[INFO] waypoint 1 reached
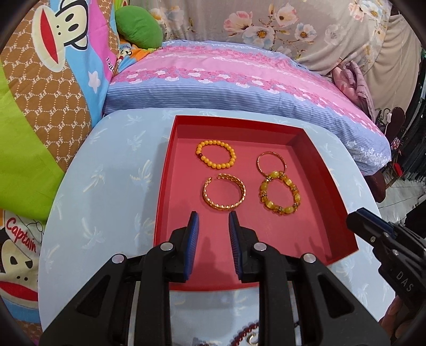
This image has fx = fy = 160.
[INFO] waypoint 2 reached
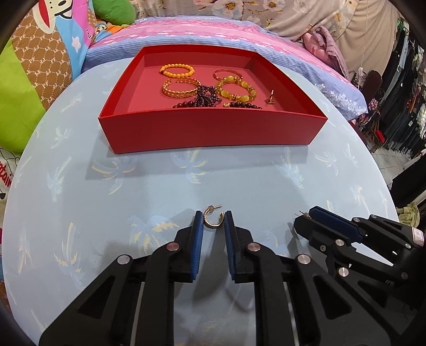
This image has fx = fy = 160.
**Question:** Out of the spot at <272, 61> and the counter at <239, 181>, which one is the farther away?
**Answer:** spot at <272, 61>

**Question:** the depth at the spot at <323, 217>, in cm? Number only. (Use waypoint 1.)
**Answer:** 21.0

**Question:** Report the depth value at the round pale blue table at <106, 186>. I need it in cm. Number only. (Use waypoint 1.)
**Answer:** 21.1

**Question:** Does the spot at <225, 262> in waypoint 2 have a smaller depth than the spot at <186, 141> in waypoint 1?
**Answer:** yep

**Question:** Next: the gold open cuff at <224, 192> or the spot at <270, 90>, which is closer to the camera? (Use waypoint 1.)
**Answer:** gold open cuff at <224, 192>

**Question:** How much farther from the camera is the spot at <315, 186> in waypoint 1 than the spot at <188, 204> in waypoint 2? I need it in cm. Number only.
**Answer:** 10.4

